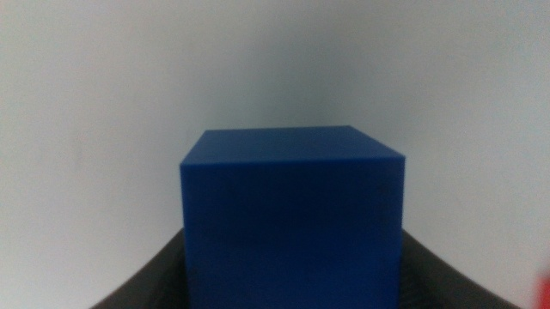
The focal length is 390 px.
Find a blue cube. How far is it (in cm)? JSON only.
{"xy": [293, 189], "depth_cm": 9.8}
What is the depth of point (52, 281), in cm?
19.4
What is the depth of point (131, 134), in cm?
17.9
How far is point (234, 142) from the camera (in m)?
0.132
